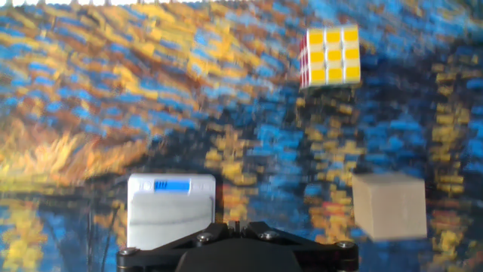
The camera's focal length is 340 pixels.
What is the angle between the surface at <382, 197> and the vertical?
88 deg
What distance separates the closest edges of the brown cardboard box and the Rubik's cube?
10.8 centimeters
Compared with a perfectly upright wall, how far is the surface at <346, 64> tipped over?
89 deg
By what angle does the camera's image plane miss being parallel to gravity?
87 deg
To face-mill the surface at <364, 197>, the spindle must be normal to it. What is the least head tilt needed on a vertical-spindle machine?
89 deg
